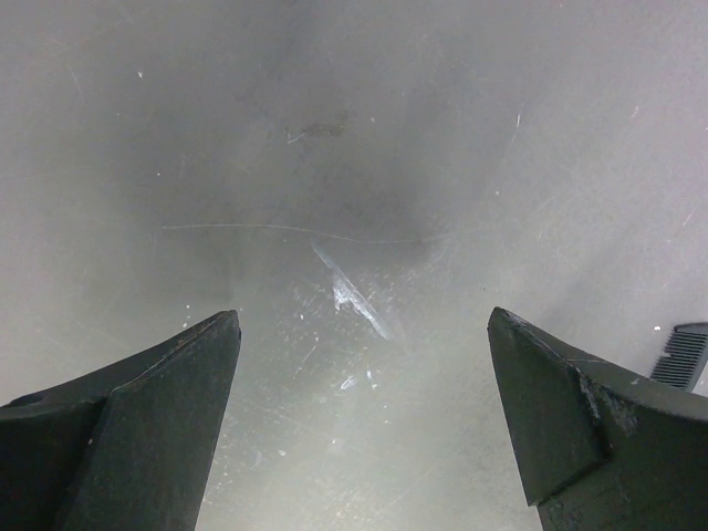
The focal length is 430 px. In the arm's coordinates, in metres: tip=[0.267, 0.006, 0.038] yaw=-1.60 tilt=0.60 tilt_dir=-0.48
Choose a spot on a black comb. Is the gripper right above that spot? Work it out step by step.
Black comb: pixel (677, 370)
Going straight down, the gripper lands at: (345, 294)
Gap right in the image ~ 0.191 m
Gap up in the image ~ -0.071 m
Image right, in the arm's axes = (cos(yaw), sin(yaw)) = (cos(-1.60), sin(-1.60)) = (-0.029, -1.000)
Image up, in the arm's axes = (-sin(yaw), cos(yaw)) = (1.000, -0.029)
Move = gap right * image right + gap up * image up = 0.191 * (-0.029, -1.000) + (-0.071) * (1.000, -0.029) = (-0.077, -0.189) m
Goal = tip + move = (0.267, 0.006) + (-0.077, -0.189) = (0.190, -0.183) m
Distance to move = sqrt((-0.077)**2 + (-0.189)**2) = 0.204 m
Lined up (within 0.02 m)? 0.204 >= 0.02, so no
